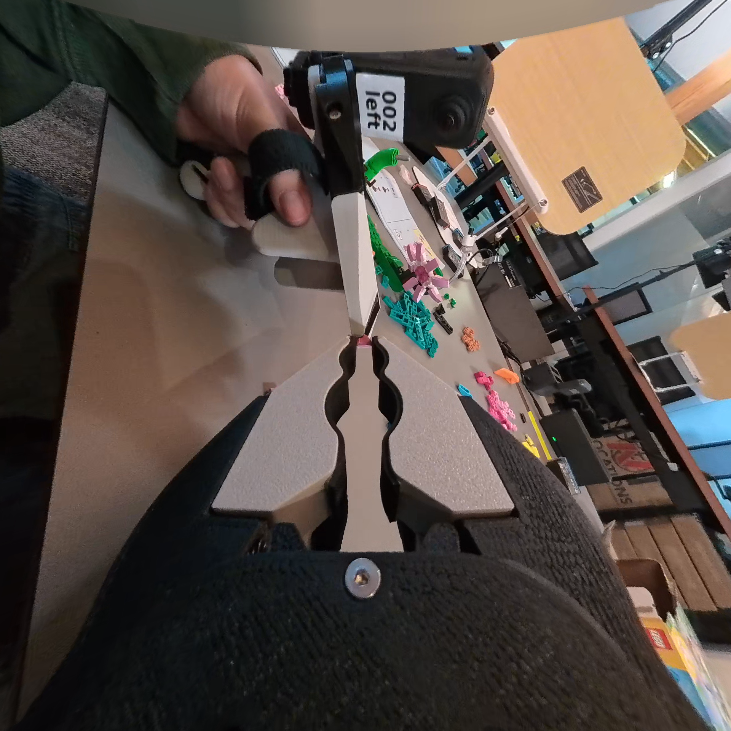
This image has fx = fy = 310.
Prompt: Please tell me the depth of point (420, 446) as seen from the camera. Use cm.
Response: 8 cm

Prompt: Estimate how far from the lens point (717, 360) is. Use cm.
Response: 123 cm

Prompt: Is it point (710, 232) or point (467, 352) that's farther from the camera?
Response: Point (710, 232)

Prompt: Who's closer to the camera, point (610, 467) or point (466, 496)?
Response: Point (466, 496)

Prompt: What's the distance to point (299, 583) from the camera position? Use cm.
Response: 5 cm

